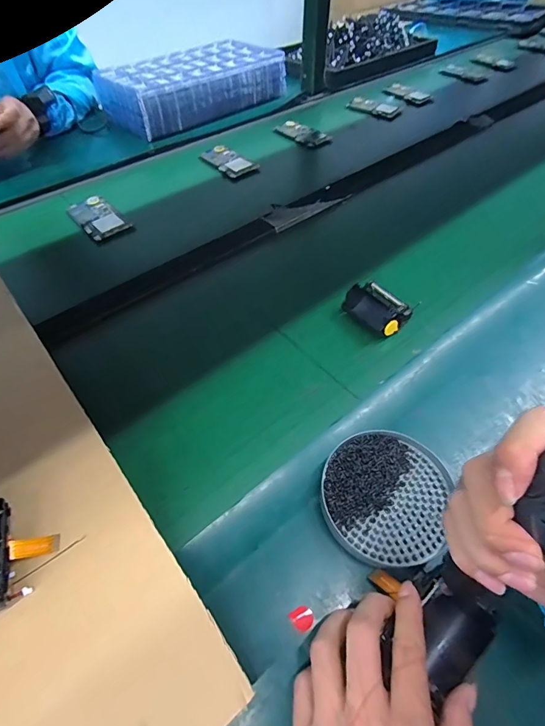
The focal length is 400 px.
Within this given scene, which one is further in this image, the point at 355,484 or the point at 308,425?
the point at 308,425

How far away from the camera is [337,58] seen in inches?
39.85

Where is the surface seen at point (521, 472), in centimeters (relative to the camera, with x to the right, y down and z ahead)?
(11.2, 5.0, 17.9)

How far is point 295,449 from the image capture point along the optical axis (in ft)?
1.26

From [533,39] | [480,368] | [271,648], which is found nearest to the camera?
[271,648]

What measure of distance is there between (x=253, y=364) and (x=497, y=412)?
0.26m

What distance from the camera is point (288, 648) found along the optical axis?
11.40 inches

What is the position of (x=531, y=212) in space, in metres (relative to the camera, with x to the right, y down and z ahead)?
(0.414, -0.240, 0.637)

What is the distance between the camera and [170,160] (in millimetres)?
760

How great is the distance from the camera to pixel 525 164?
901 millimetres

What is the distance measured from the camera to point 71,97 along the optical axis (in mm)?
861

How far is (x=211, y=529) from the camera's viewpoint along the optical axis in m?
0.34

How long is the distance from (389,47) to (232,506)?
4.046ft

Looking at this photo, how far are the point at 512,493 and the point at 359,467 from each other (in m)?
0.18

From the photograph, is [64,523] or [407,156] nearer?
[64,523]

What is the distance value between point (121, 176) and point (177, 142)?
0.20m

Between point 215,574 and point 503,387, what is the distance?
343 mm

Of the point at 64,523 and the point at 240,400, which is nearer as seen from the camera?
the point at 64,523

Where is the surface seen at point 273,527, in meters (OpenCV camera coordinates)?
(0.001, 0.141, 0.339)

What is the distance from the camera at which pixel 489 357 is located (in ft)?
1.47

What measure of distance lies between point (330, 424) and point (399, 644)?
19.3 cm

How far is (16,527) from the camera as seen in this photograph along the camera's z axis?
28.8 centimetres

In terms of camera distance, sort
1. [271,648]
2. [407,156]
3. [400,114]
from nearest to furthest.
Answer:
[271,648] → [407,156] → [400,114]
